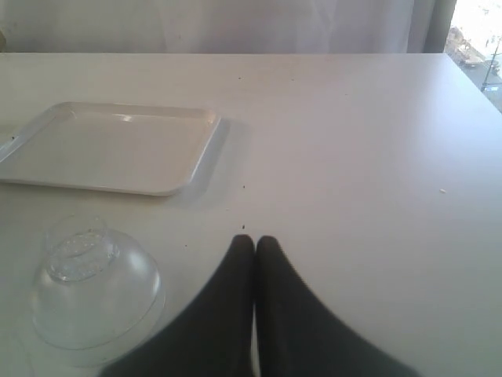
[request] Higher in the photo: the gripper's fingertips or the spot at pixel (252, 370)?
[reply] In the photo, the gripper's fingertips appear higher than the spot at pixel (252, 370).
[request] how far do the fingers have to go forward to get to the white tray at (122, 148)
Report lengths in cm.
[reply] 33.6 cm.
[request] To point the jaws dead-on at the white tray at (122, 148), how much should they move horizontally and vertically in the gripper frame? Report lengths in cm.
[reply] Move the gripper 14.7 cm to the left and 6.0 cm down.
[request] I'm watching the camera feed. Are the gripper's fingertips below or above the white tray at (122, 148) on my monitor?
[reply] In the image, the gripper's fingertips are below the white tray at (122, 148).
